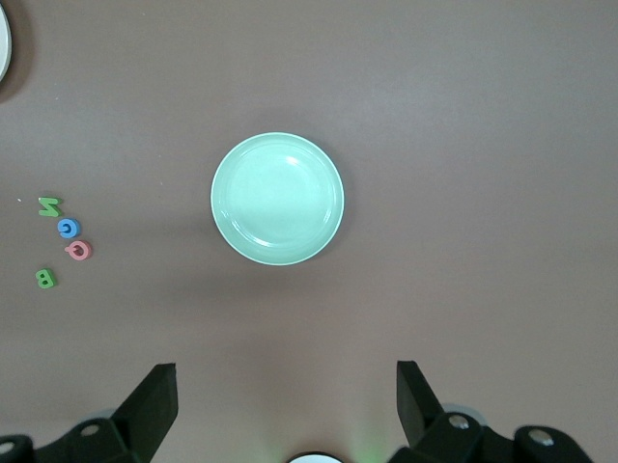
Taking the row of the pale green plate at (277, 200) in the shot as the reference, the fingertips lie below it.
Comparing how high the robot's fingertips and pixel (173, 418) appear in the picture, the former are higher.
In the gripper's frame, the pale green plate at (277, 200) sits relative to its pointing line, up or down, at 6.2 centimetres up.
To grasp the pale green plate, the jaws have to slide left.
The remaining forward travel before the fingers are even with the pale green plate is 42.1 centimetres.
